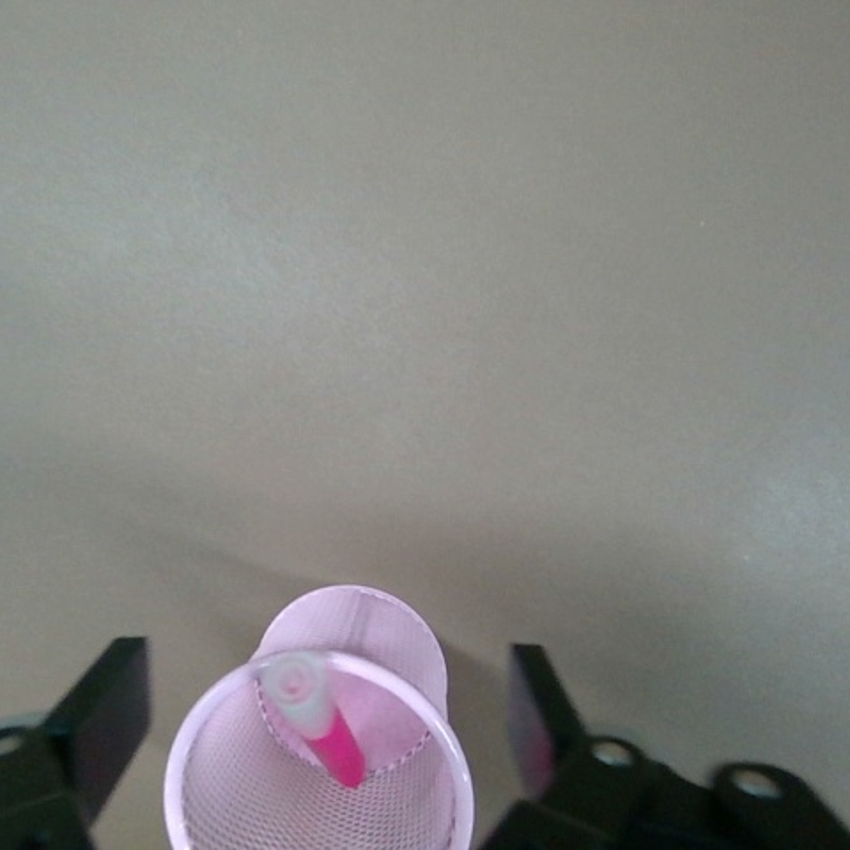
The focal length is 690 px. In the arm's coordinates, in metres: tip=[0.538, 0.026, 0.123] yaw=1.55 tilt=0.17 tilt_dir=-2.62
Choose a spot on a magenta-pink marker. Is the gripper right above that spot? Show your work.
Magenta-pink marker: pixel (293, 680)
Spot straight below the gripper: (350, 646)
Gap right in the image ≈ -0.013 m
Gap up in the image ≈ -0.004 m
Image right, in the arm's axes = (cos(yaw), sin(yaw)) = (cos(1.55), sin(1.55)) = (0.021, 1.000)
Image up, in the arm's axes = (-sin(yaw), cos(yaw)) = (-1.000, 0.021)
Move = gap right × image right + gap up × image up = -0.013 × (0.021, 1.000) + (-0.004) × (-1.000, 0.021) = (0.004, -0.013) m
Target = tip + move = (0.538, 0.026) + (0.004, -0.013) = (0.542, 0.013) m
Length of the move = √(0.004² + (-0.013)²) = 0.014 m
Lined up (within 0.02 m)? 0.014 < 0.02, so yes
